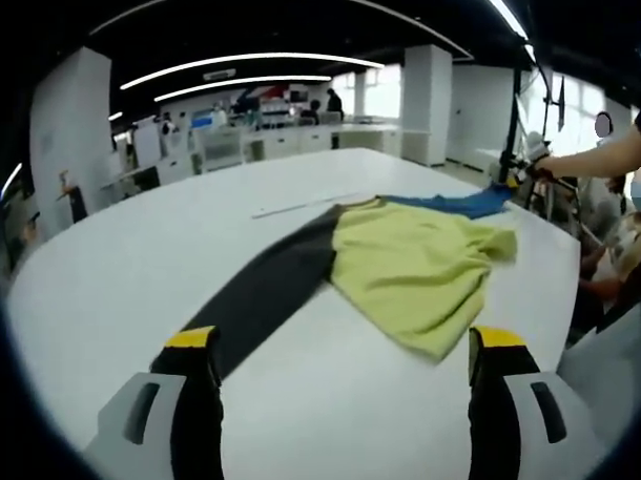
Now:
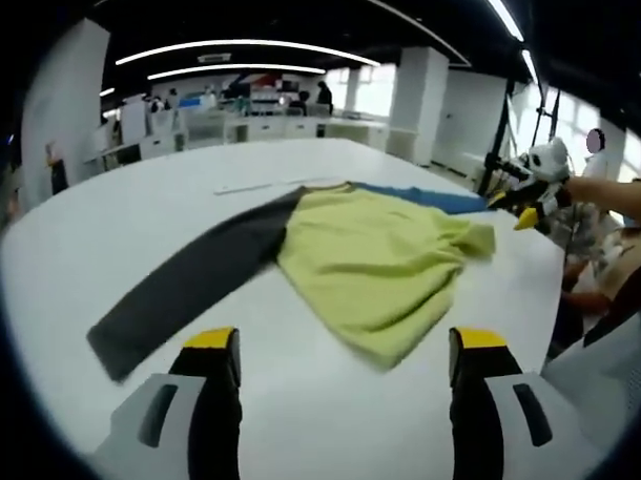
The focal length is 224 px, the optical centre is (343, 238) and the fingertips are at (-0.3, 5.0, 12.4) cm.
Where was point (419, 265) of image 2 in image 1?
[453, 272]
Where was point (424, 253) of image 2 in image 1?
[456, 262]
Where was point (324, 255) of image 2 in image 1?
[371, 272]
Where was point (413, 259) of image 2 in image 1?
[448, 268]
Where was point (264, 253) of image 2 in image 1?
[319, 275]
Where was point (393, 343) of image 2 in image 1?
[439, 342]
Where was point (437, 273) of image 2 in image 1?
[469, 278]
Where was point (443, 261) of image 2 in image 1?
[473, 266]
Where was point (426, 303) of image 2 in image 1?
[462, 306]
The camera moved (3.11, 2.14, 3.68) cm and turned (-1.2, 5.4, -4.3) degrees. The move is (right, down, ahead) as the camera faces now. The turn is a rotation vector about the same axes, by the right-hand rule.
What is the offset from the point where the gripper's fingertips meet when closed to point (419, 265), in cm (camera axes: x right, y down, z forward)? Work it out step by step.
Same point in image 1: (453, 272)
Lens distortion: small
Corrected for the turn = (453, 272) rotated by (1.2, -5.4, 4.3) degrees = (425, 273)
Disparity in y = 273 - 265 = 8 px, too small to triangulate
Depth ≈ 27.7 cm
Right of the camera ≈ 9.9 cm
Down from the camera ≈ 3.5 cm
From the fingertips = (right, down, depth) - fingertips = (9.9, 3.5, 27.7) - (-0.3, 5.0, 12.4) = (10.2, -1.5, 15.3) cm
Between the fingers? no
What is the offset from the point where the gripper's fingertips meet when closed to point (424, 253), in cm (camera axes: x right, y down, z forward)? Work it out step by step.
Same point in image 1: (456, 262)
Lens distortion: too large to triangulate
Depth ≈ 28.9 cm
Right of the camera ≈ 10.9 cm
Down from the camera ≈ 2.1 cm
From the fingertips = (right, down, depth) - fingertips = (10.9, 2.1, 28.9) - (-0.3, 5.0, 12.4) = (11.2, -2.9, 16.5) cm
Between the fingers? no
